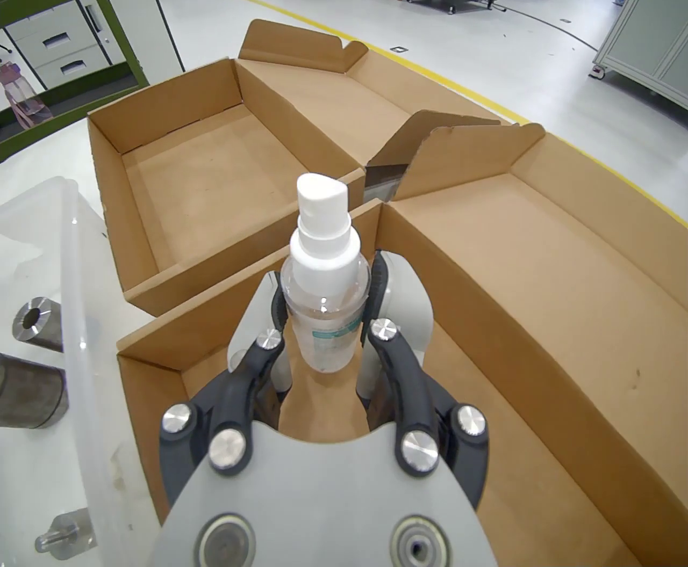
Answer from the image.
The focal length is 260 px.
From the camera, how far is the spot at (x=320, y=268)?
about 3.5 inches

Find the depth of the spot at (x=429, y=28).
about 79.0 inches

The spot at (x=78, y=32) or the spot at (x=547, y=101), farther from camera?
the spot at (x=547, y=101)

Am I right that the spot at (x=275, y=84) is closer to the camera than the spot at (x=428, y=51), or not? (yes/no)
yes

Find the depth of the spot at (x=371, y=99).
about 14.7 inches

